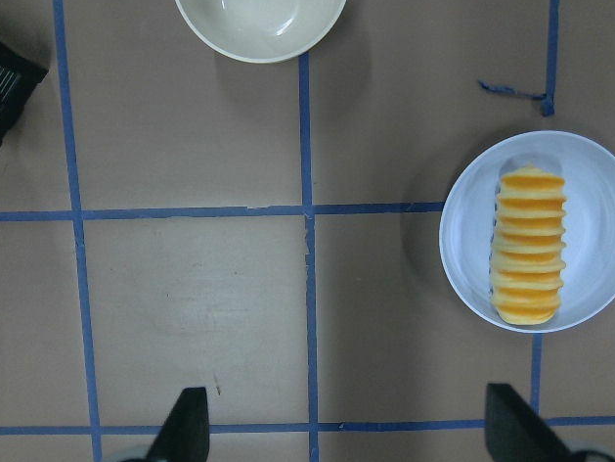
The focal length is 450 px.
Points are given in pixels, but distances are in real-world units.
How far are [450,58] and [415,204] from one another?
0.15 meters

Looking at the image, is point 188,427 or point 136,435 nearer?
point 188,427

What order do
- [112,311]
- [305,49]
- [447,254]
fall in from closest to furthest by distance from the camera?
[305,49] < [447,254] < [112,311]

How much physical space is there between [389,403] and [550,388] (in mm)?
175

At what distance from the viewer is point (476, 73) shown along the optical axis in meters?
0.45

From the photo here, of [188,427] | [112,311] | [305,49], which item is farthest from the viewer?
[112,311]

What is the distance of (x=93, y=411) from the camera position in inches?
19.65

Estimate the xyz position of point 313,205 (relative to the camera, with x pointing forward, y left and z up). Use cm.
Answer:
(46.6, -0.6, 2.7)

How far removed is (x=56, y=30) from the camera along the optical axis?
447mm

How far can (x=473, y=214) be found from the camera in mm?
462

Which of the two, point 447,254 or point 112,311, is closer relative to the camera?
point 447,254

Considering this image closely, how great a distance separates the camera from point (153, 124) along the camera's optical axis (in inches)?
18.04

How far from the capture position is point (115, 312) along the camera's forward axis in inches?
19.07

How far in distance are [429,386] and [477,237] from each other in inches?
6.64

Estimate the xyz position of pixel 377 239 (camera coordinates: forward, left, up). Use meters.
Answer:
(0.470, -0.073, -0.009)

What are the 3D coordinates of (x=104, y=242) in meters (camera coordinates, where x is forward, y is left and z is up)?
(0.475, 0.213, -0.012)

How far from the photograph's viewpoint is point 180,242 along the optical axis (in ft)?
1.55

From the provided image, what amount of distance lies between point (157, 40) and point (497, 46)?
33.3 centimetres

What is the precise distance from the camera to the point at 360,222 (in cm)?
46.8

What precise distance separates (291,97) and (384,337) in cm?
26.7

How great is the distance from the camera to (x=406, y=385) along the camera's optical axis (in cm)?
49.0

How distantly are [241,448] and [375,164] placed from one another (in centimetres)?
34.2

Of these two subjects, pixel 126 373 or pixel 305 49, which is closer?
pixel 305 49
